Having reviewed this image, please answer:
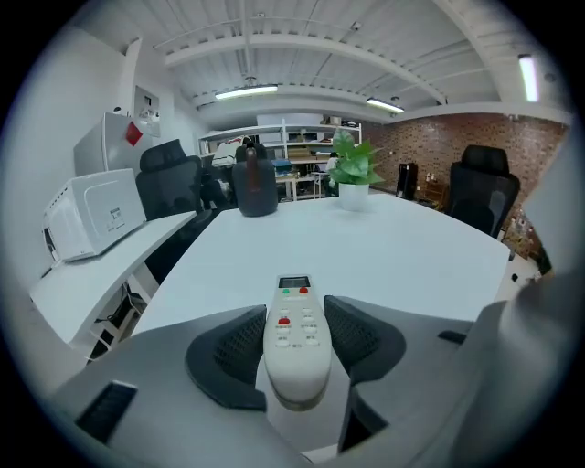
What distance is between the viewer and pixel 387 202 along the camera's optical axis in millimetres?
497

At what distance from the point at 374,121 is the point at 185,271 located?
5620 millimetres

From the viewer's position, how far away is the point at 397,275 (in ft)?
0.543

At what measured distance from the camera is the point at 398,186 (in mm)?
3446

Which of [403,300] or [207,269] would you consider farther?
[207,269]

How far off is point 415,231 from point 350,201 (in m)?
0.202

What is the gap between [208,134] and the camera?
2.300 meters

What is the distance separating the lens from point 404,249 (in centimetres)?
21.5

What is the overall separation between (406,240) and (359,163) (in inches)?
7.70

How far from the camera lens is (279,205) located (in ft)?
1.759

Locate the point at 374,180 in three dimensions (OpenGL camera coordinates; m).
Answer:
(0.214, 0.134, -0.326)

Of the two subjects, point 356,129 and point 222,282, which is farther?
point 356,129

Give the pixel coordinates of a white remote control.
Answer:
[294, 334]

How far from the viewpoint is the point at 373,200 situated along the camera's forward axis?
1.726 feet

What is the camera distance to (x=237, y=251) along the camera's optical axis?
0.252 metres

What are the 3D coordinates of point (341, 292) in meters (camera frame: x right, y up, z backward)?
(0.058, -0.075, -0.156)

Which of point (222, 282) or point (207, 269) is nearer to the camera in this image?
point (222, 282)

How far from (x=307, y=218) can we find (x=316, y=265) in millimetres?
195
